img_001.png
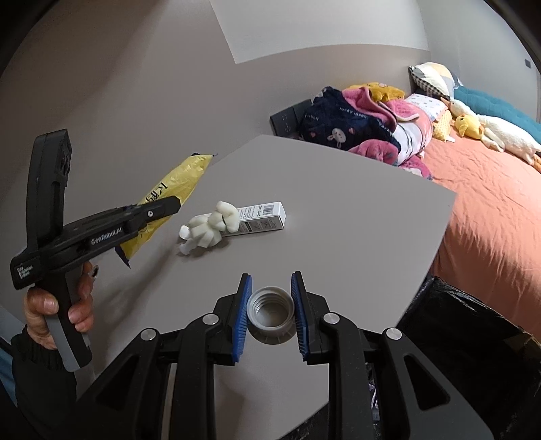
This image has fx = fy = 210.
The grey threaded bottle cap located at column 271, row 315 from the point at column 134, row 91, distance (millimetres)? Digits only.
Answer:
466
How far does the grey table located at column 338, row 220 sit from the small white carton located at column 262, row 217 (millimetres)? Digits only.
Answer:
98
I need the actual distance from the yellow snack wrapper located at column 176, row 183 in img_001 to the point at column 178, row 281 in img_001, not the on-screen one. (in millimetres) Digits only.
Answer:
150
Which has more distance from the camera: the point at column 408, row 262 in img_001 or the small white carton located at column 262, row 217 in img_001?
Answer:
small white carton located at column 262, row 217 in img_001
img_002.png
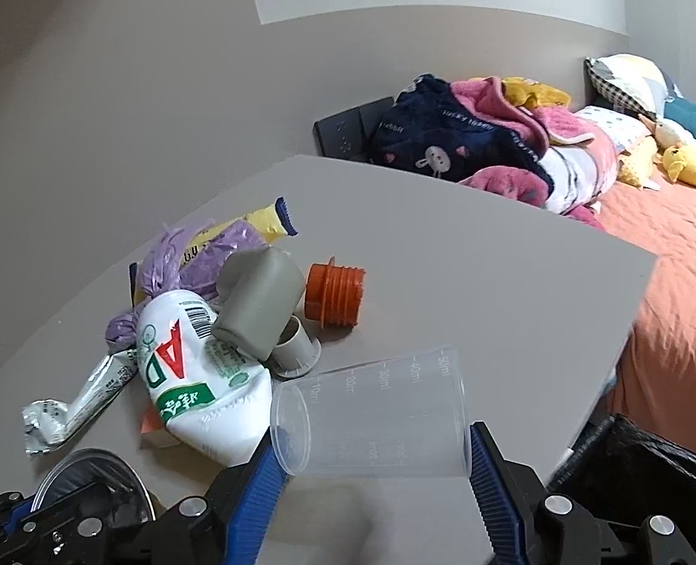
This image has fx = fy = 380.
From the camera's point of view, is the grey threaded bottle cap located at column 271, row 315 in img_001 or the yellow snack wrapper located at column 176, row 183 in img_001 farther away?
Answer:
yellow snack wrapper
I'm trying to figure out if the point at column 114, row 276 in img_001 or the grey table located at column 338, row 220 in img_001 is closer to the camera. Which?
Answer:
grey table located at column 338, row 220 in img_001
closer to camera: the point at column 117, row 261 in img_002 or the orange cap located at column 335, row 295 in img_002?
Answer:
orange cap located at column 335, row 295 in img_002
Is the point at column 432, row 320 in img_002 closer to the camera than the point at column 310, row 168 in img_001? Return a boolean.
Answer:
True
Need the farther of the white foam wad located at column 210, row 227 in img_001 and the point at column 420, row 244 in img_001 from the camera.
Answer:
white foam wad located at column 210, row 227 in img_001
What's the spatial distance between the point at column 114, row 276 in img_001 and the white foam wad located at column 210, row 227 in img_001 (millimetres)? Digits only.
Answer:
264
